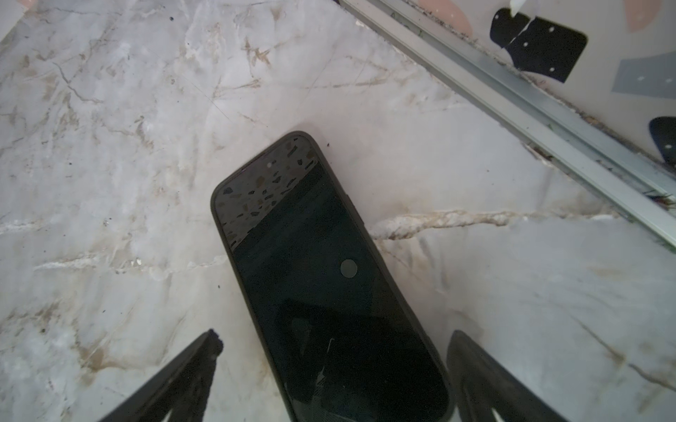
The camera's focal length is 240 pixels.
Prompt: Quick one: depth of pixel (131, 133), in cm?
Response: The camera is separated from pixel (131, 133) by 18.9 centimeters.

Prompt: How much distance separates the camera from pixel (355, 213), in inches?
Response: The camera sees pixel (355, 213) at a depth of 4.9 inches.

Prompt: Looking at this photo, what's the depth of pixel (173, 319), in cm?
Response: The estimated depth of pixel (173, 319) from the camera is 14.8 centimeters.

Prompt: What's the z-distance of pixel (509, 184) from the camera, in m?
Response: The range from the camera to pixel (509, 184) is 0.115 meters.

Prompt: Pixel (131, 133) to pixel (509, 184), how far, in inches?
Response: Between pixel (131, 133) and pixel (509, 184), the distance is 10.3 inches.

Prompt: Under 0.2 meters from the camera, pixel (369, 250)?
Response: yes

